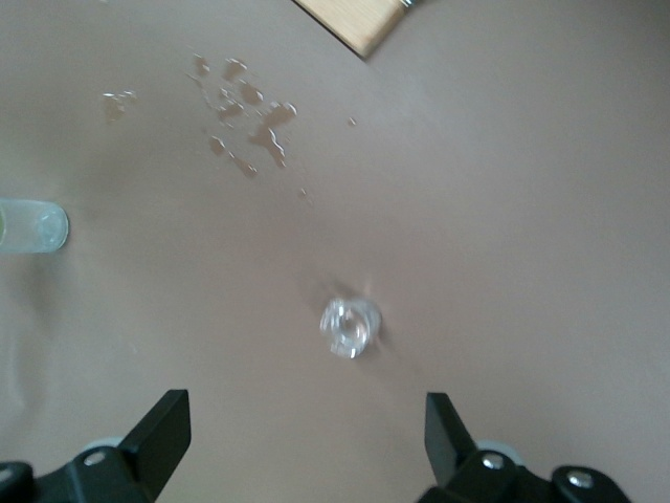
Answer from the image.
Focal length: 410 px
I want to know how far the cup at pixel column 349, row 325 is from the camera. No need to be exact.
43 cm

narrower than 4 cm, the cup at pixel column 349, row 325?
nope

